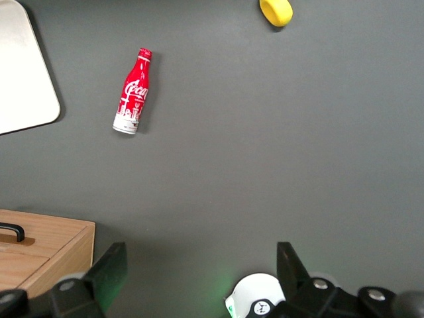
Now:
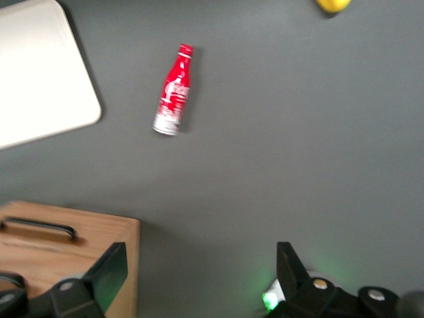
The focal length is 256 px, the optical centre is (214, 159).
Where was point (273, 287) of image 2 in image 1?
[235, 292]
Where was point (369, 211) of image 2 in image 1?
[321, 211]
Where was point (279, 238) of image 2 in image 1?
[238, 240]
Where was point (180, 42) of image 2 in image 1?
[140, 46]
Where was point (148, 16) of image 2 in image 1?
[110, 22]
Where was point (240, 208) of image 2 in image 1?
[199, 209]
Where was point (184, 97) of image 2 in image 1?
[142, 98]
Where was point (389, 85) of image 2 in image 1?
[331, 92]
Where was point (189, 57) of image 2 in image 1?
[148, 61]
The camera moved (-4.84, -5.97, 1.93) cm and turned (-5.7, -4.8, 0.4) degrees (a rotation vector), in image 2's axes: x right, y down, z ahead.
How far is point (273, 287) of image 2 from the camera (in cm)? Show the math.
Match in image 1: (235, 292)
Lens distortion: small
Without the rotation = (235, 292) rotated by (5.7, 4.8, -0.4) degrees = (256, 262)
Disparity in y = 262 - 287 = -25 px
Pixels from centre = 262 - 159 = 103 px
Depth = (focal length · move down - pixels from centre · move ahead) / disparity = (256 · (-5.97) - 103 · 1.93) / (-25) = (-1528.32 - 198.79) / (-25) = -1727.11 / (-25) = 69.1 cm
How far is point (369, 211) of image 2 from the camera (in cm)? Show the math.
Match in image 1: (321, 211)
Lens distortion: small
Without the rotation = (321, 211) rotated by (5.7, 4.8, -0.4) degrees = (346, 186)
Disparity in y = 186 - 211 = -25 px
Pixels from centre = 186 - 159 = 27 px
Depth = (focal length · move down - pixels from centre · move ahead) / disparity = (256 · (-5.97) - 27 · 1.93) / (-25) = (-1528.32 - 52.11) / (-25) = -1580.43 / (-25) = 63.2 cm
